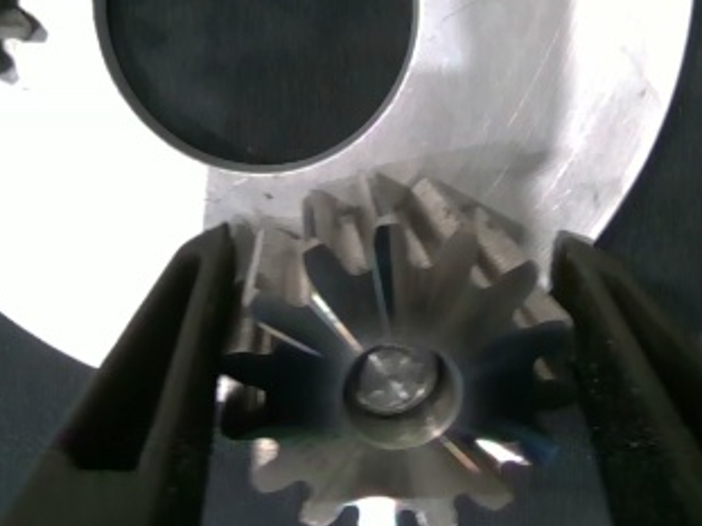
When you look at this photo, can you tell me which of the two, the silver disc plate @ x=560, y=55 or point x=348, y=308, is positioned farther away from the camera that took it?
The silver disc plate @ x=560, y=55
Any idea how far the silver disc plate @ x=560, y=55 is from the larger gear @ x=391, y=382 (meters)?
Around 0.062 m
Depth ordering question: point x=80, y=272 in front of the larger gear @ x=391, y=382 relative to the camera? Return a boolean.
False
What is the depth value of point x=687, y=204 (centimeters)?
Around 13.8 cm
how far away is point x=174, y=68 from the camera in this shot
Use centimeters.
Around 12.3 cm
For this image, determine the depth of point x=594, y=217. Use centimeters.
Around 13.3 cm
